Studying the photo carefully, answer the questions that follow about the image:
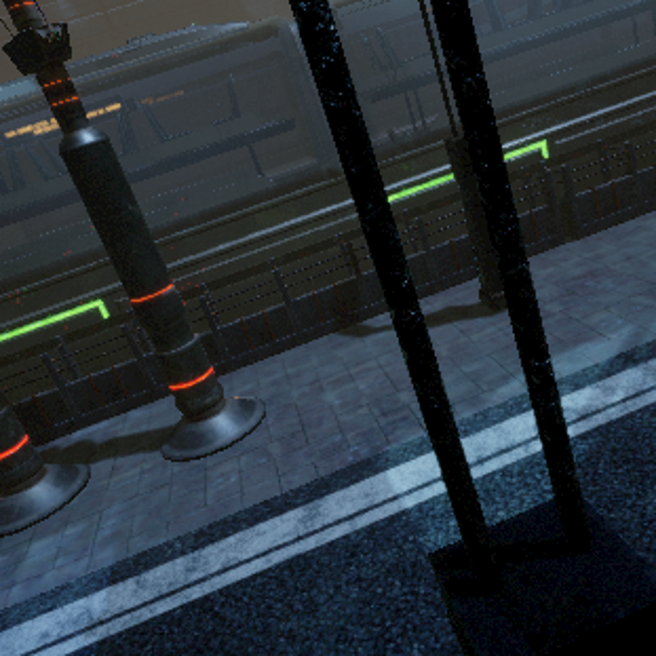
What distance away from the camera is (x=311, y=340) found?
1097 cm

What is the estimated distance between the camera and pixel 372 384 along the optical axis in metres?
8.78

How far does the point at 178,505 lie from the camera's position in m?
7.69

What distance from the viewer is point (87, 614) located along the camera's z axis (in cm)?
645

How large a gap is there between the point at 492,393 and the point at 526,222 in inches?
177

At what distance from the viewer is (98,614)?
21.0 feet

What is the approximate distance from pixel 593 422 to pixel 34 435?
8240 mm

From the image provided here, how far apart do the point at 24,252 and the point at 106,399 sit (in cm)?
455

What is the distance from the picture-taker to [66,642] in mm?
6192

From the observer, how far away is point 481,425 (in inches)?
277

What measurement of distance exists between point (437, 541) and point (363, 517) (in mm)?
873

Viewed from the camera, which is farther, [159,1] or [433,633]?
[159,1]

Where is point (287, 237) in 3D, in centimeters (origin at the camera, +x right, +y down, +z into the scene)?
(-63, -158, 1188)

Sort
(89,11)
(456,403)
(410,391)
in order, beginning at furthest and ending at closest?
(89,11), (410,391), (456,403)

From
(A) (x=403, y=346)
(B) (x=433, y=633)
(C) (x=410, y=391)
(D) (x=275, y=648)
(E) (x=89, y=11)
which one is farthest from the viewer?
(E) (x=89, y=11)

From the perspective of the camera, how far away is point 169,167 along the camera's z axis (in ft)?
39.9

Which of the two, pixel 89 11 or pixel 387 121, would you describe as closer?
pixel 387 121

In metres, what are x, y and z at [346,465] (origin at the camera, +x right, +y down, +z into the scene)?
(0.24, 1.47, 7.23)

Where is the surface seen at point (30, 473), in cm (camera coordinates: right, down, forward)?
(-362, 181, 874)

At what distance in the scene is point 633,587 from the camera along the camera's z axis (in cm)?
154

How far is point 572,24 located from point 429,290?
609 cm

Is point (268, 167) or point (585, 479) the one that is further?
point (268, 167)

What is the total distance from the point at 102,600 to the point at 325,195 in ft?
24.3
